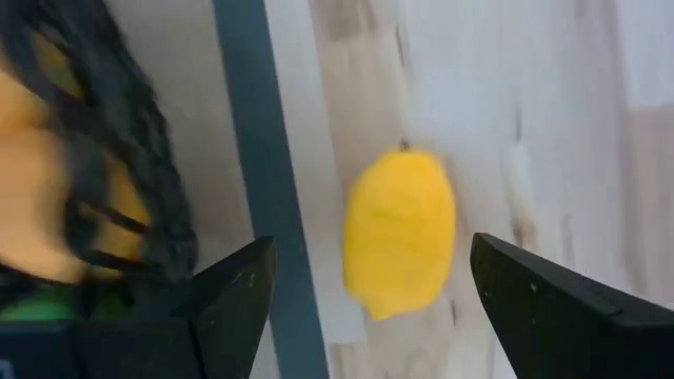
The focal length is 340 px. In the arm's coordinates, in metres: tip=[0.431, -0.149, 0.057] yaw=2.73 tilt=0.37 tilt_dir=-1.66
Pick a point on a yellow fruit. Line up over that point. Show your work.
Yellow fruit: pixel (401, 219)
Spot straight below the gripper: (374, 242)
Offset right in the image: about 0.010 m
Offset up in the image: about 0.009 m
Image right, in the arm's axes = (cos(yaw), sin(yaw)) = (cos(2.73), sin(2.73)) = (-0.916, 0.400)
Image up, in the arm's axes = (-sin(yaw), cos(yaw)) = (-0.400, -0.916)
Move = offset right * image right + offset up * image up = 0.010 * (-0.916, 0.400) + 0.009 * (-0.400, -0.916) = (-0.013, -0.004) m
Goal = tip + move = (0.431, -0.149) + (-0.013, -0.004) = (0.418, -0.153) m
Distance to move = sqrt((-0.013)^2 + (-0.004)^2) = 0.014 m
Lined up before moving (within 0.02 m)? 0.014 < 0.02, so yes
